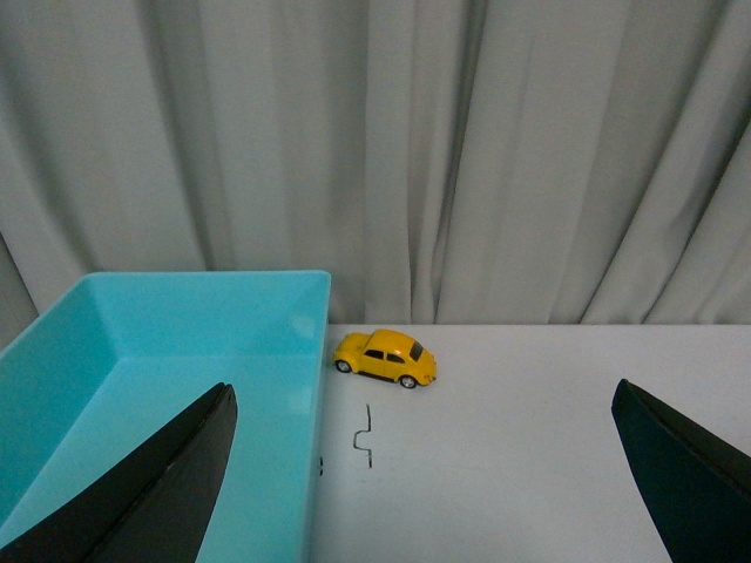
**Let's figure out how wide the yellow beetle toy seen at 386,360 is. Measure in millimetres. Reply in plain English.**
The width across the yellow beetle toy seen at 386,360 works out to 48 mm.

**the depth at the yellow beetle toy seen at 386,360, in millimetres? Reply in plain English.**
The yellow beetle toy seen at 386,360 is at a depth of 461 mm.

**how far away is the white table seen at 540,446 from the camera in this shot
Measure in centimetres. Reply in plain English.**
The depth of the white table seen at 540,446 is 41.3 cm.

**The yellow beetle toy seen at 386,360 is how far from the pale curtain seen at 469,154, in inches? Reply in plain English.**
Measured point to point, the pale curtain seen at 469,154 and the yellow beetle toy seen at 386,360 are 8.3 in apart.

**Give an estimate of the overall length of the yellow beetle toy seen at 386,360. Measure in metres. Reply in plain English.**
The length of the yellow beetle toy seen at 386,360 is about 0.101 m.

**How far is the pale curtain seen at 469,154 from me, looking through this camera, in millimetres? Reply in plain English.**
The distance between the lens and the pale curtain seen at 469,154 is 432 mm.

